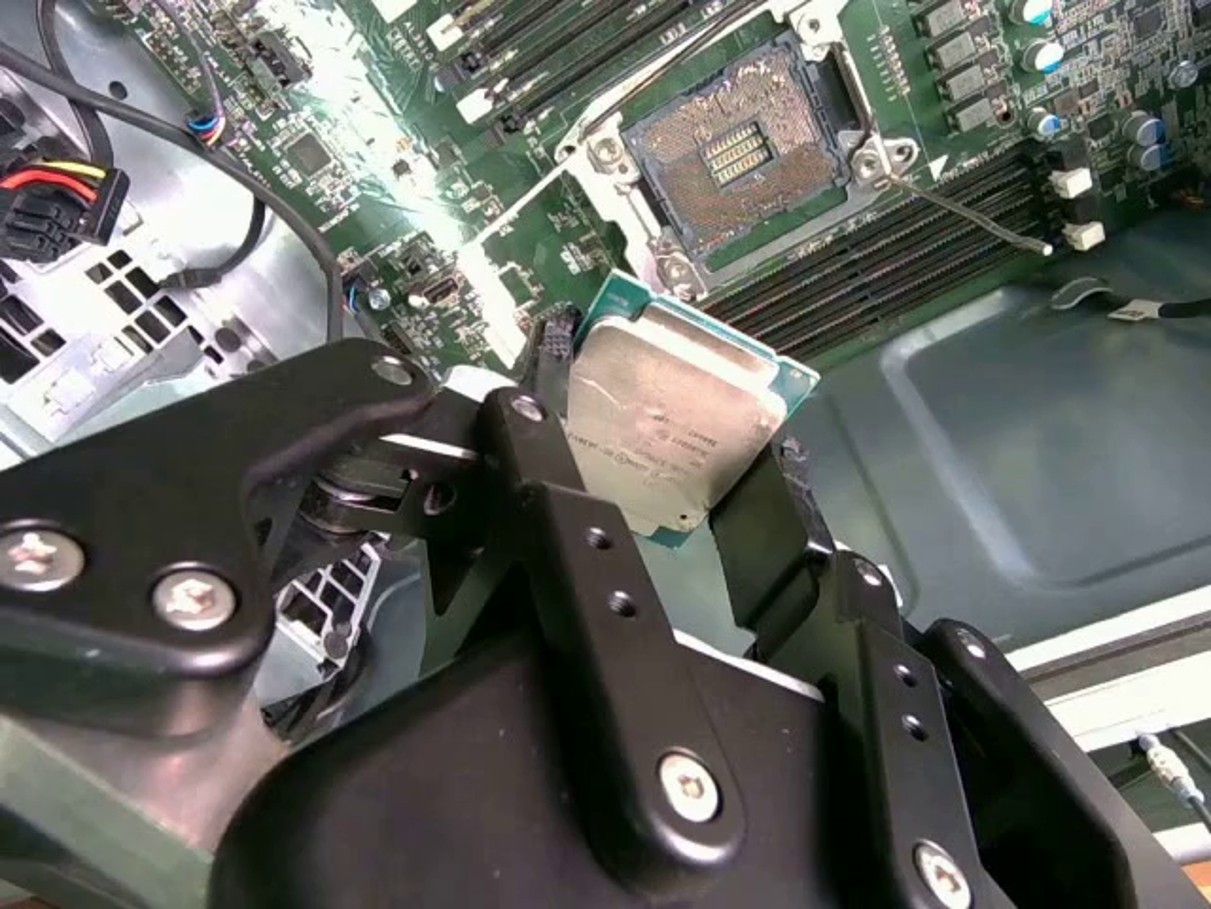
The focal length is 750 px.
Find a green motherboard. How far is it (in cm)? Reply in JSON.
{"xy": [489, 152], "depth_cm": 24.5}
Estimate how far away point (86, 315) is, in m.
0.24
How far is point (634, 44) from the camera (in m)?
0.22
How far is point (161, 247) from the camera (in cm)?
27.6
